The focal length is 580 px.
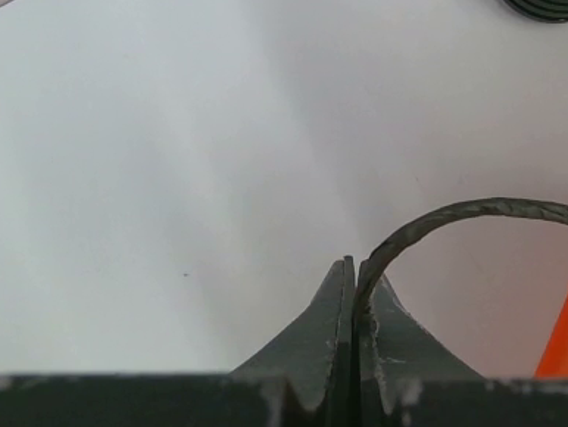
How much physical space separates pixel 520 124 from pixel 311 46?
151mm

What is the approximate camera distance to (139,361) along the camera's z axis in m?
0.420

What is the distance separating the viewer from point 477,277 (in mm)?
368

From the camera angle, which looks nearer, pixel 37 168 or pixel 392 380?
pixel 392 380

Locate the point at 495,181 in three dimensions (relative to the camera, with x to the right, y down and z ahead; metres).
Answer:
(0.139, -0.021, 0.365)

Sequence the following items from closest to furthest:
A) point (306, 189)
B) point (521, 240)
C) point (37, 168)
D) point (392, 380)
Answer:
point (392, 380) → point (521, 240) → point (306, 189) → point (37, 168)

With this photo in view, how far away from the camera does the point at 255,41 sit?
0.403m

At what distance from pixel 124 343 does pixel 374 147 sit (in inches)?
8.73

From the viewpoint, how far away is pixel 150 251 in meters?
0.419

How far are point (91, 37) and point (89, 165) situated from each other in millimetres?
92

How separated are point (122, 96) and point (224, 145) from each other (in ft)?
0.272

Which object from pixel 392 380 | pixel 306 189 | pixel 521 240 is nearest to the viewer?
pixel 392 380

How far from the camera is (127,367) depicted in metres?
0.422

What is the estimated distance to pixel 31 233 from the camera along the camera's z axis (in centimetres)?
43.9

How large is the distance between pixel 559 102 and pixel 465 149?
69mm

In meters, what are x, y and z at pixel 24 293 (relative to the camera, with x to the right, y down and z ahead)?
(-0.184, 0.057, 0.439)

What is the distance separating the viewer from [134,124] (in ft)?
1.386

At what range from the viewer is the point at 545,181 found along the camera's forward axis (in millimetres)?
358

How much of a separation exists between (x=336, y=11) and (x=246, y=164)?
12.2cm

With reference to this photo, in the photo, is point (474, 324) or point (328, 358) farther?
point (474, 324)

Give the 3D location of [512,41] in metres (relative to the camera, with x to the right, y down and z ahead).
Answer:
(0.152, -0.114, 0.363)

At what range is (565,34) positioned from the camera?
0.356 m
